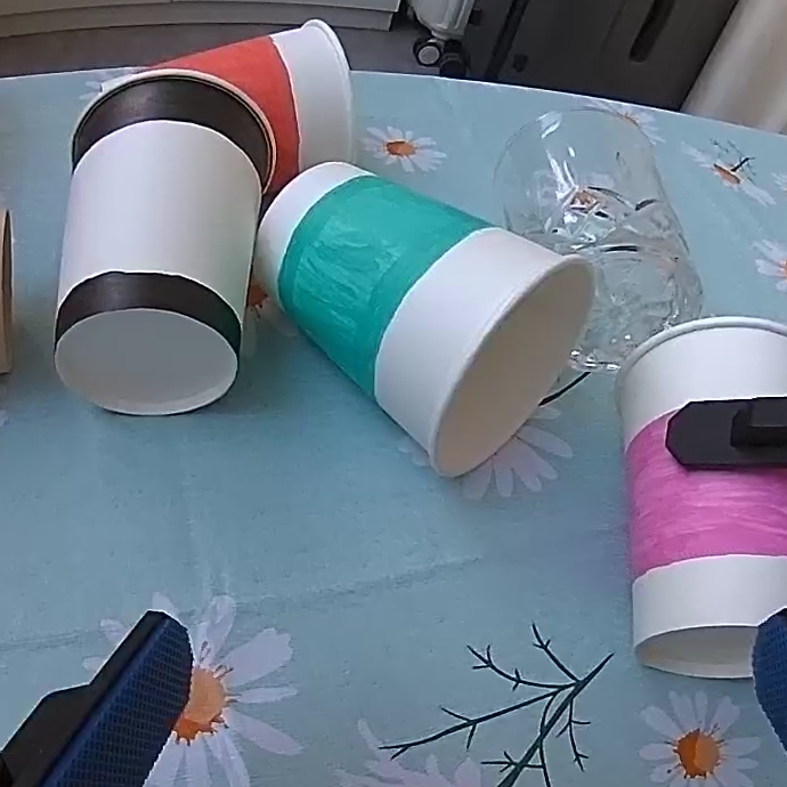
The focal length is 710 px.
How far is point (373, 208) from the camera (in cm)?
19.8
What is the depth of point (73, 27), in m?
1.109
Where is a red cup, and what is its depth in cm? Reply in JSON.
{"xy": [299, 74], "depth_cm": 23.0}
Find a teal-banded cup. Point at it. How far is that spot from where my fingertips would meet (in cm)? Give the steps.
Where the fingertips would meet: pixel (476, 606), depth ≈ 13.1 cm
Teal-banded cup: pixel (457, 322), depth ≈ 17.3 cm
Ahead = object depth − fingertip depth = 17.3 − 13.1 = 4.2 cm
Right of the fingertips ≈ -0.5 cm
Down from the fingertips ≈ -6.0 cm
Straight-line distance = √(ahead² + right² + down²) = √(4.2² + (-0.5)² + (-6.0)²) = 7.3 cm
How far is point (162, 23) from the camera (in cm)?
119.4
